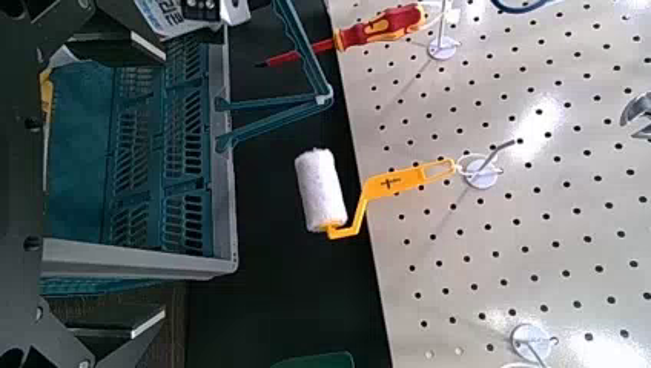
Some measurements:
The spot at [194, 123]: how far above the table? It's 13.1 cm up.
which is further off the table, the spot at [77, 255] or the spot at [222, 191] It's the spot at [77, 255].
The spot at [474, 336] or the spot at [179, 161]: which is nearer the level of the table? The spot at [474, 336] is lower.
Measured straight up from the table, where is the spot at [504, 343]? Its height is 1.6 cm.
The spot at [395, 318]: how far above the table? Its height is 1.6 cm.
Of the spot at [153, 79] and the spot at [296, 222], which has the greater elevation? It's the spot at [153, 79].
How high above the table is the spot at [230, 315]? Its height is 0.0 cm.
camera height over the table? It's 40.1 cm up.
